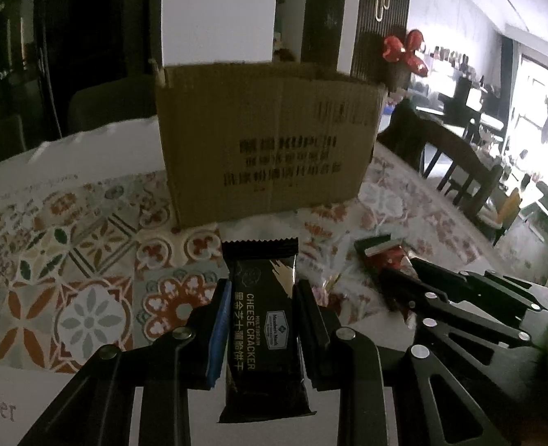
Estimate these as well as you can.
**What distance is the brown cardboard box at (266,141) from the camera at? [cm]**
22.1 cm

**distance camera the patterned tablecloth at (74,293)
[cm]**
17.9 cm

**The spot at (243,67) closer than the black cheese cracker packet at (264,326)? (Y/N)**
N

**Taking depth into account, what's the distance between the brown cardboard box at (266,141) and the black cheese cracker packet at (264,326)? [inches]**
6.6 in

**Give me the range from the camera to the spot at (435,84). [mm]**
2367 mm

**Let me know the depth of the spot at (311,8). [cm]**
237.0 cm

